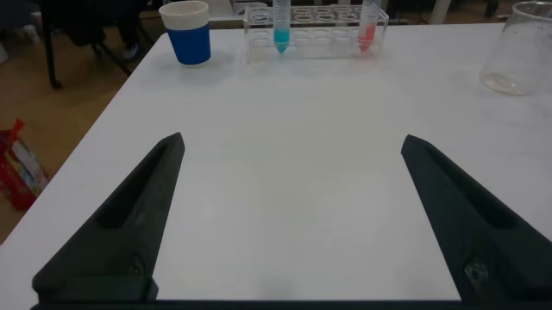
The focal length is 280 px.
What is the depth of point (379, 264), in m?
0.23
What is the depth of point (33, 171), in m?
1.11
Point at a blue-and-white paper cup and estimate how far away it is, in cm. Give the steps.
Position in the image: (194, 44)
Endpoints: (168, 34), (209, 32)
Size in pixels = sqrt((209 - 168)^2 + (34 - 32)^2) = 41 px
Real size ≈ 6.4 cm
Distance = focal length * real size / size in pixels = 280 * 6.4 / 41 = 43.7 cm
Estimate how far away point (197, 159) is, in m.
0.32
